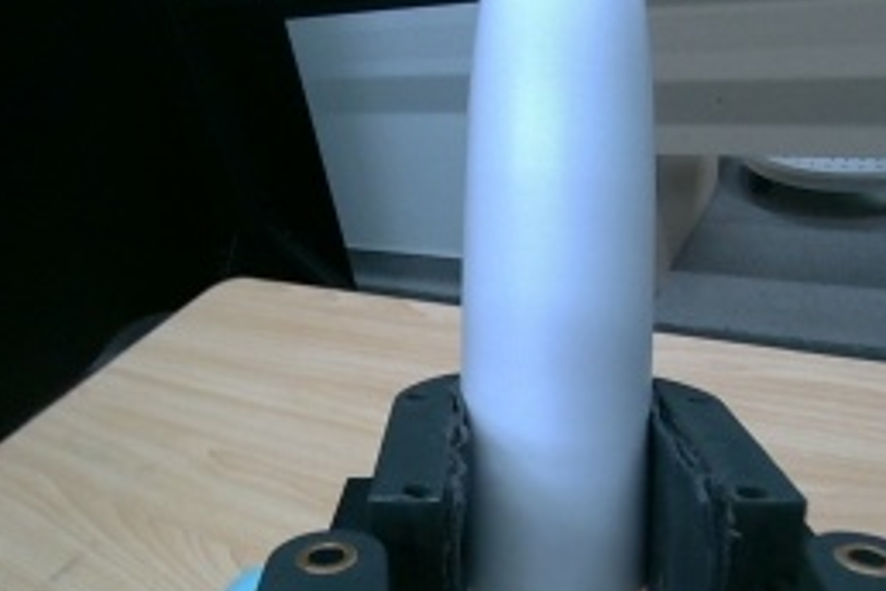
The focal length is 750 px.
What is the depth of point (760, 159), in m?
1.792
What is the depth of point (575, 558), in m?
0.090
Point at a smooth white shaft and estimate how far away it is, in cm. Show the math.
Position in the image: (561, 111)
Opposite edges: (464, 391), (646, 392)
Apparent span = sqrt((646 - 464)^2 + (392 - 391)^2) = 182 px
True span: about 2.2 cm
Distance from the camera = focal length * true span / apparent span = 750 * 2.2 / 182 = 9.1 cm
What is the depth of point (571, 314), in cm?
8.7
